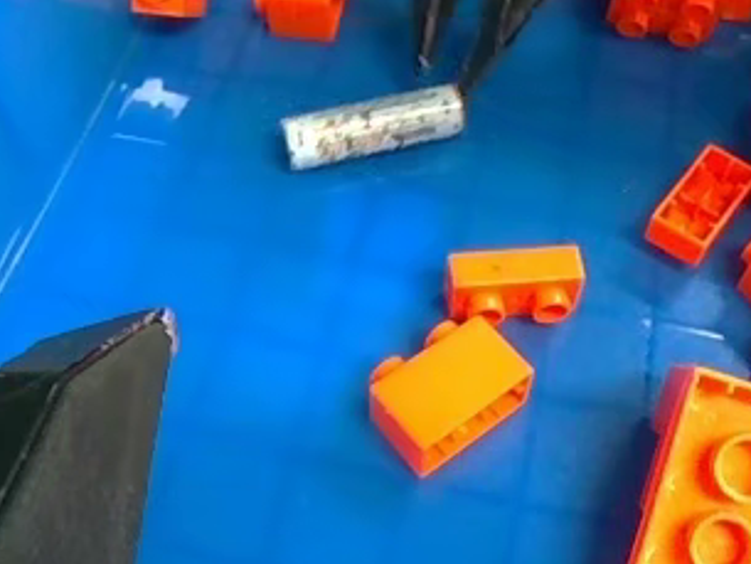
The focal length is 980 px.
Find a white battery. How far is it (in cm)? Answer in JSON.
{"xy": [409, 119], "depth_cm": 24.1}
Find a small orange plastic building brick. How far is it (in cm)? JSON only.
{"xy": [444, 397], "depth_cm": 19.7}
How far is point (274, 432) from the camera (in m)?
0.205
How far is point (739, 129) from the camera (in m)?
0.256
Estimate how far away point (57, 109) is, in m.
0.234
